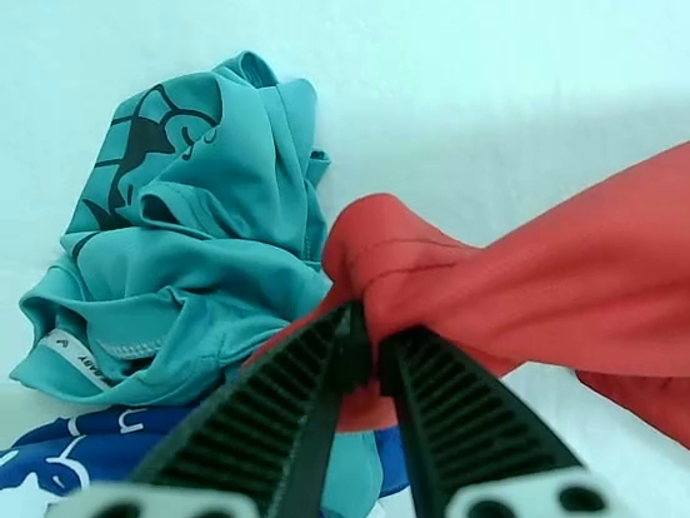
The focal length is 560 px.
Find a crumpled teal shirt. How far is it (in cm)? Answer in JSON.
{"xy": [189, 240], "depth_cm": 22.9}
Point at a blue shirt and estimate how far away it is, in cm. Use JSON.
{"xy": [50, 479], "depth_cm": 24.3}
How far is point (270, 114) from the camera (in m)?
0.254
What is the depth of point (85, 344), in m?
0.259
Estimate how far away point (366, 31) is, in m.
0.282
